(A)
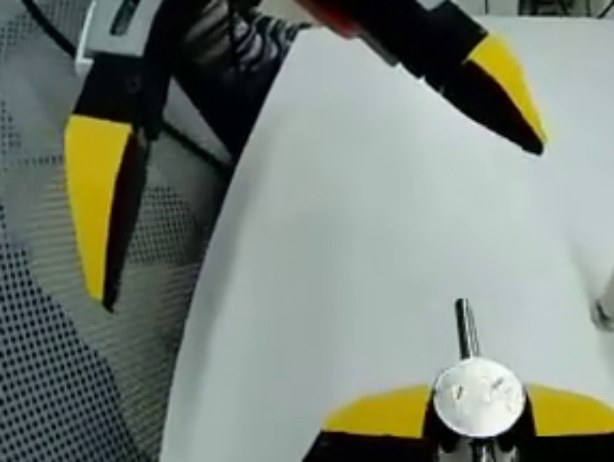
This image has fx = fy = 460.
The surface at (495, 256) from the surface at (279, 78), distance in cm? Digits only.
25.1
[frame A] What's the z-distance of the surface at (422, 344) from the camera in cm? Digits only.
16.8
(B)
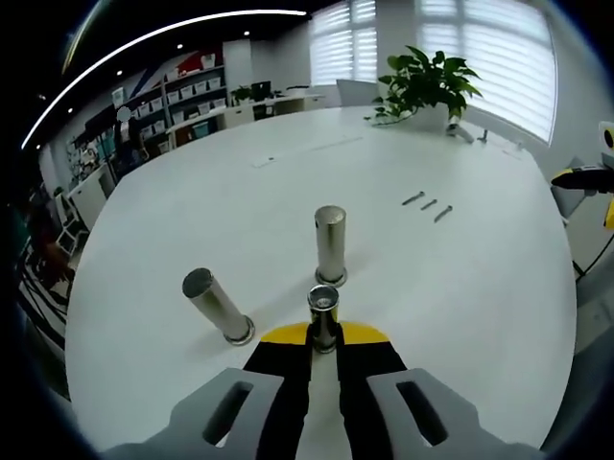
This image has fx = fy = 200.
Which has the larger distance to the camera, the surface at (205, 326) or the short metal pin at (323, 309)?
surface at (205, 326)
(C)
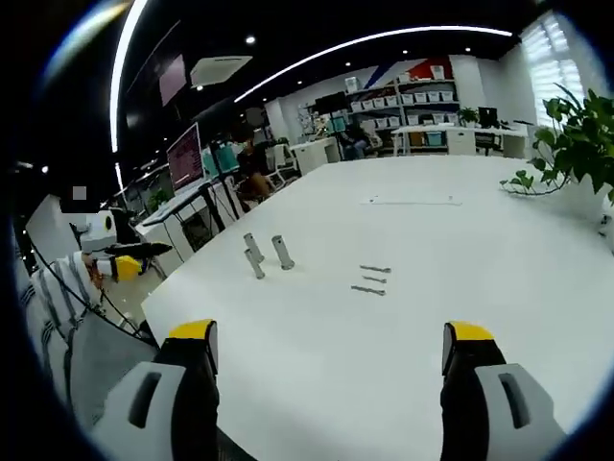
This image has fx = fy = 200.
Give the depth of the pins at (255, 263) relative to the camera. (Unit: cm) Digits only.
34.3
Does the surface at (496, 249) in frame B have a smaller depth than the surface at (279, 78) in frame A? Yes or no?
yes
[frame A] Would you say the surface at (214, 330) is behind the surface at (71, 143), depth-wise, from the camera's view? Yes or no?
yes
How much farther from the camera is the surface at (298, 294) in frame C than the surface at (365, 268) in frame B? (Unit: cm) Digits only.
11.7
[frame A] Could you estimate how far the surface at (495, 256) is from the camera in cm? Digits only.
18.9
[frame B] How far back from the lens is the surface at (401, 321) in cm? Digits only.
13.5
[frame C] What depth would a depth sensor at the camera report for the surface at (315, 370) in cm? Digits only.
18.5
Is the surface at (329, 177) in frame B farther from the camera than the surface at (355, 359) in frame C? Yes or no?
yes
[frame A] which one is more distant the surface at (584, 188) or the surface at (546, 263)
surface at (584, 188)
